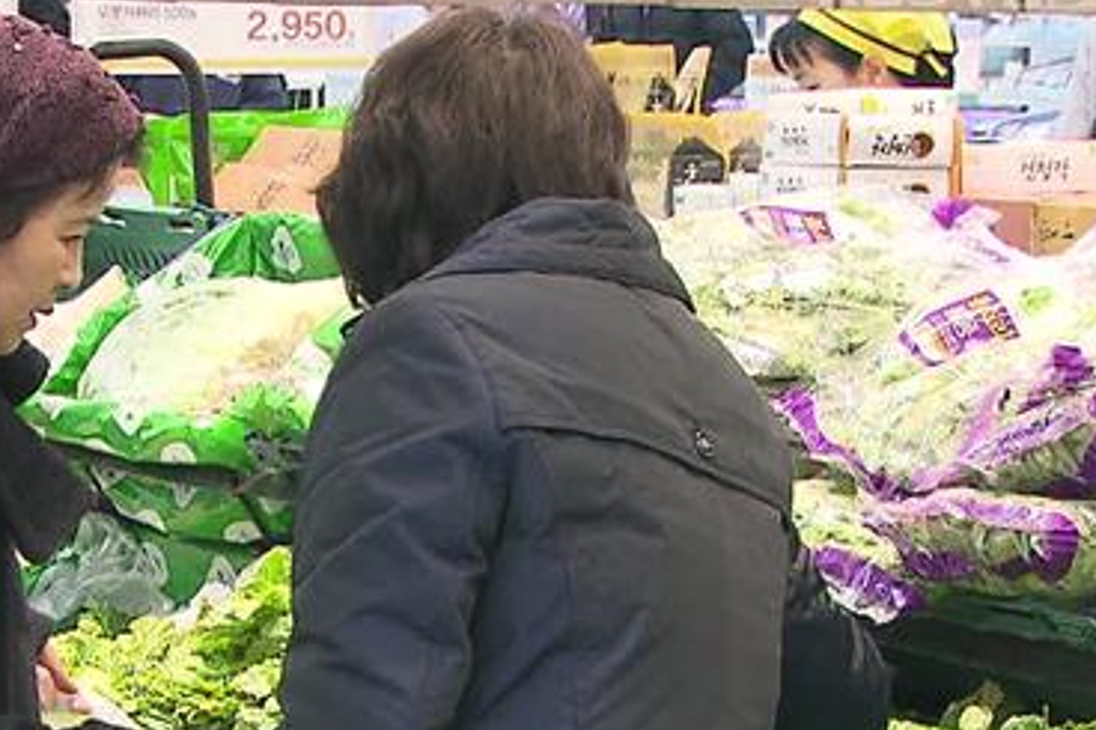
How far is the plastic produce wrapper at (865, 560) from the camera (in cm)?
345.9
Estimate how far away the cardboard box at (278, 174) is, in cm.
673.8
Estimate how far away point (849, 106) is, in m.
5.62
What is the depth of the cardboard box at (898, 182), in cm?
550.8
